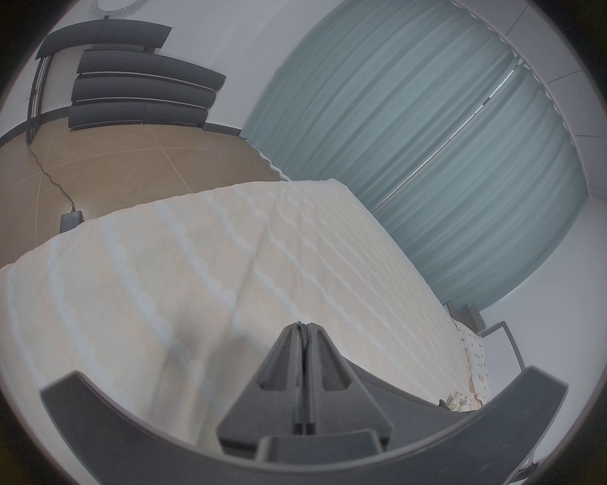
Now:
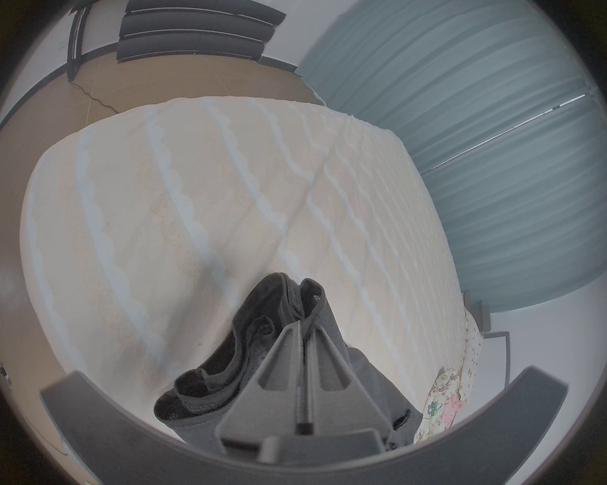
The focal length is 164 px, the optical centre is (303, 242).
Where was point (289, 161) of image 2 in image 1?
[207, 280]
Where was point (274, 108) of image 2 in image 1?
[188, 209]
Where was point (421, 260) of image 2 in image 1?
[392, 313]
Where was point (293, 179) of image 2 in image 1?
[214, 303]
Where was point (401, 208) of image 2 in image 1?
[358, 267]
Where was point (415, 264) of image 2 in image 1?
[386, 323]
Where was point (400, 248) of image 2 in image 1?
[365, 317]
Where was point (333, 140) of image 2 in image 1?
[265, 225]
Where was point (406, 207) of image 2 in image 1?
[363, 262]
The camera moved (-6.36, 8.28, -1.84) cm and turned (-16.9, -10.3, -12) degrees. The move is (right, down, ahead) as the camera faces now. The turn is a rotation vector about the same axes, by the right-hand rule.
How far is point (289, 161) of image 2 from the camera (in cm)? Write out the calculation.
In image 1: (207, 280)
Lens distortion: too large to triangulate
Depth by eye ≈ 21.8 cm
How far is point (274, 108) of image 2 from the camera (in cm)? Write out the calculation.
In image 1: (188, 209)
Lens distortion: too large to triangulate
Depth by eye ≈ 22.4 cm
